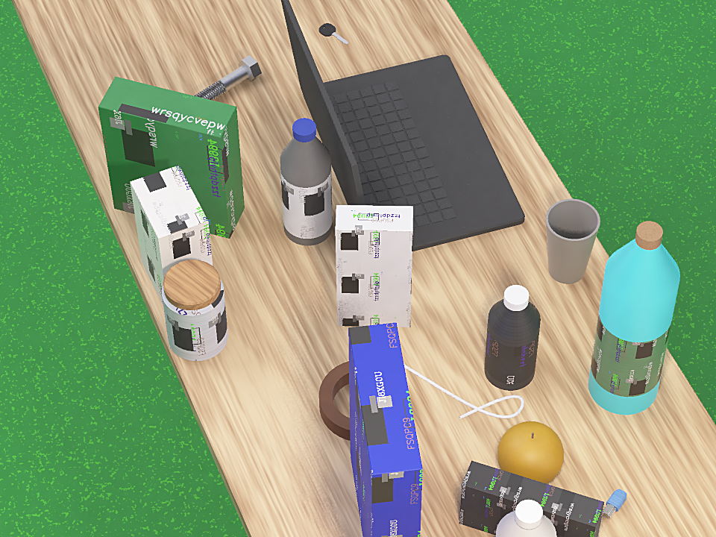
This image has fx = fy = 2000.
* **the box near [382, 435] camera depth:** 2.17 m
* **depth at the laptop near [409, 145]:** 2.77 m
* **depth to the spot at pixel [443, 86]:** 2.84 m
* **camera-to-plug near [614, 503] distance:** 2.42 m
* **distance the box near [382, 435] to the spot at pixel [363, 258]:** 0.37 m
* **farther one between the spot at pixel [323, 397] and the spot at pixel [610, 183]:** the spot at pixel [610, 183]
